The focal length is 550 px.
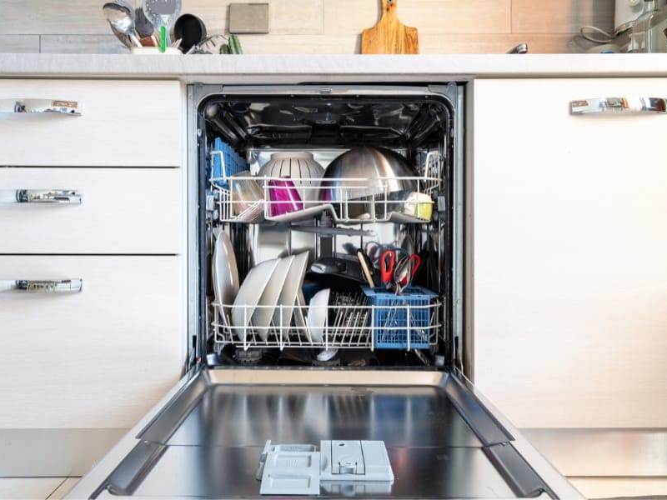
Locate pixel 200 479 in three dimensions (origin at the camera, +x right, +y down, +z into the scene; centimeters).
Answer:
(-16, 28, 66)

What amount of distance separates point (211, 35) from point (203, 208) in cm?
73

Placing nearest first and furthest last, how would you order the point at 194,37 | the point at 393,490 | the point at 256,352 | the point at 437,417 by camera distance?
the point at 393,490 → the point at 437,417 → the point at 256,352 → the point at 194,37

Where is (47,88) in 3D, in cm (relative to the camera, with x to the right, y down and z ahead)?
(-52, -29, 98)

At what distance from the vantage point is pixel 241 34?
155 centimetres

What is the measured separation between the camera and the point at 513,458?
689 mm

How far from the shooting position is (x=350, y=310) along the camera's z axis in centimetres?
121

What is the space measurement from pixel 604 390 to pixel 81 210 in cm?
100

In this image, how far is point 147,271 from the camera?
0.99 m

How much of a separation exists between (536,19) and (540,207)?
84 centimetres

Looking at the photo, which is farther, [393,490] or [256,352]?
[256,352]

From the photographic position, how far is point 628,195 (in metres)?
1.00

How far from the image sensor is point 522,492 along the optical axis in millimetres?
621

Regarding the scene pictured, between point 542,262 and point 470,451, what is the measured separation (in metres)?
0.40

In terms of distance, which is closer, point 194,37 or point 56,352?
point 56,352

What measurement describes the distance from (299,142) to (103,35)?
0.66 meters

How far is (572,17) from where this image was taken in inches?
62.2

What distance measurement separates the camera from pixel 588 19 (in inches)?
62.1

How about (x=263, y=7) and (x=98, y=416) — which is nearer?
(x=98, y=416)

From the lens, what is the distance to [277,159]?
125cm

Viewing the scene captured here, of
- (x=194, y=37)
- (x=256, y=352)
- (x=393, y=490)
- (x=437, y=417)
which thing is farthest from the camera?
(x=194, y=37)

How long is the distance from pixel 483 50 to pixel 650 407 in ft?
3.41

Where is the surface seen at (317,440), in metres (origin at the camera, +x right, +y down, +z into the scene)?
(-0.02, 0.27, 0.79)
